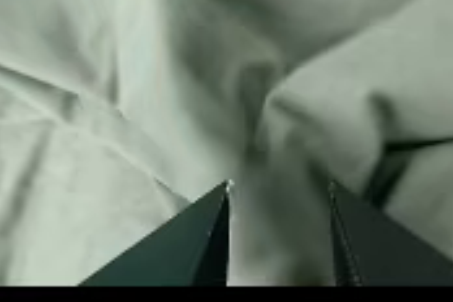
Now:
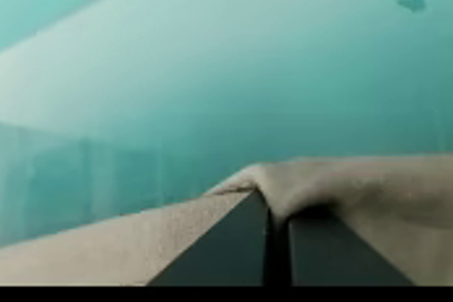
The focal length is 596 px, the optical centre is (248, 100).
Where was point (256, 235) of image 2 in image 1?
on the gripper
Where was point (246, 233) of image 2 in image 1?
on the gripper
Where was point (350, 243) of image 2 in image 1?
on the gripper
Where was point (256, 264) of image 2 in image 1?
on the gripper
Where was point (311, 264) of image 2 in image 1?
on the gripper
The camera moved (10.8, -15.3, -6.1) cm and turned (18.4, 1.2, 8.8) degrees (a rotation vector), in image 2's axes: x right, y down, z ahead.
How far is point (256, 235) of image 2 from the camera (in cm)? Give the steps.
In image 1: it moves with the camera, so can't triangulate
Estimated depth ≈ 15.1 cm
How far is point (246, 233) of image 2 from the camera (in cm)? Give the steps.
In image 1: it moves with the camera, so can't triangulate
Estimated depth ≈ 15.2 cm
